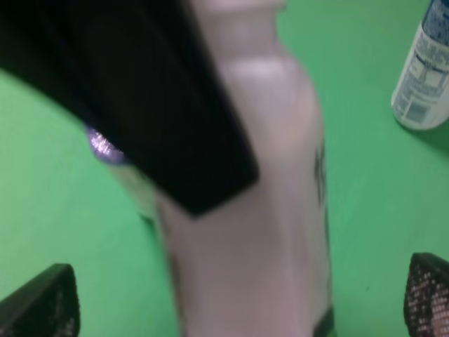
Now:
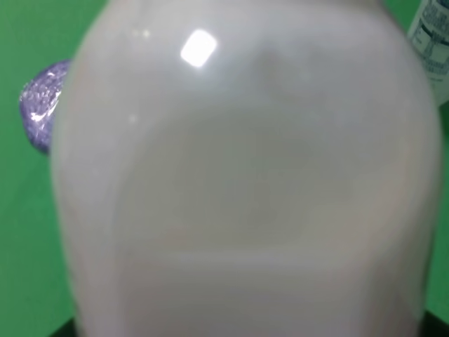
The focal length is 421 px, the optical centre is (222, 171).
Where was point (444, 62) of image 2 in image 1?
[437, 86]
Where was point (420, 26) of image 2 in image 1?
[415, 56]
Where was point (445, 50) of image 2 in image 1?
[437, 76]
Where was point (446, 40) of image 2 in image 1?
[437, 67]
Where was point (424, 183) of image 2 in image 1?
[426, 192]
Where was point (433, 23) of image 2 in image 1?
[425, 53]
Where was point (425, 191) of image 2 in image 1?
[427, 199]
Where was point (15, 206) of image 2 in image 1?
[66, 216]
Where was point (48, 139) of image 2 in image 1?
[107, 151]
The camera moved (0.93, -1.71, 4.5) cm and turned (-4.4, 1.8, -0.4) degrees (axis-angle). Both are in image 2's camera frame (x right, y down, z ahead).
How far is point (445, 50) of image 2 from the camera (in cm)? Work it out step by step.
In image 1: (437, 76)
Lens distortion: small
With the camera's turn undone = (437, 76) rotated by (4.4, -1.8, 0.4) degrees = (425, 45)
Disparity in x = 425 − 445 = -20 px
Pixels from centre = 425 − 222 = 203 px
Depth = (focal length × move right − pixels from centre × move ahead) / disparity = (421 × 0.93 − 203 × 4.5) / (-20) = (391.53 − 913.5) / (-20) = -521.97 / (-20) = 26.1 cm
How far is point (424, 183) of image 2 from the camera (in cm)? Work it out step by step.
In image 1: (426, 192)
Lens distortion: small
With the camera's turn undone = (426, 192) rotated by (4.4, -1.8, 0.4) degrees = (410, 161)
Disparity in y = 161 − 183 = -22 px
Pixels from centre = 161 − 171 = -10 px
Depth = (focal length × move down − pixels from centre × move ahead) / disparity = (421 × (-1.71) − (-10) × 4.5) / (-22) = (-719.91 − (-45)) / (-22) = -674.91 / (-22) = 30.7 cm
